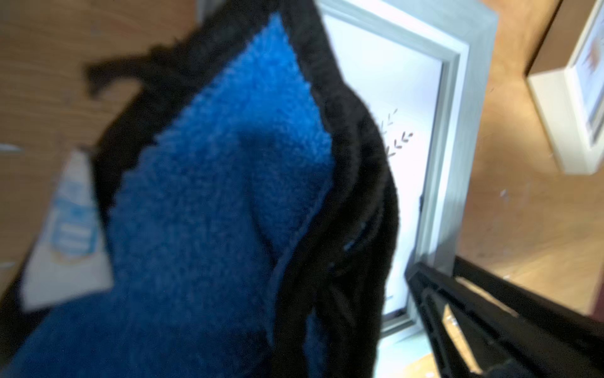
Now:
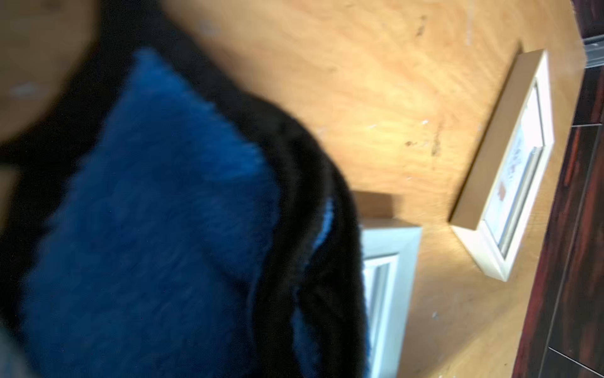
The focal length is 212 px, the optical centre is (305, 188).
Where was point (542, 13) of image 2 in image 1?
out of view
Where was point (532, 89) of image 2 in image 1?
out of view
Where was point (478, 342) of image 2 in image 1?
[550, 259]
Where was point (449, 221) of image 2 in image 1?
[526, 75]
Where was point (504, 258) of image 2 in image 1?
[592, 143]
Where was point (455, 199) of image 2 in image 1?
[535, 49]
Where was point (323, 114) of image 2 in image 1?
out of view
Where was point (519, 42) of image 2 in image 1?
out of view
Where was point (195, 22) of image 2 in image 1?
out of view
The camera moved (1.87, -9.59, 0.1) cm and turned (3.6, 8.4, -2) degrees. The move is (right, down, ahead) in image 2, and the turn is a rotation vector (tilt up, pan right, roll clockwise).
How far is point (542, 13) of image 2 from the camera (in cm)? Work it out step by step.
Match in image 1: out of view, so can't triangulate
Depth by eye: about 25.2 cm
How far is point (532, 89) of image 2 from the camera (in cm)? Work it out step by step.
Match in image 1: out of view, so can't triangulate
Depth by eye: about 21.7 cm
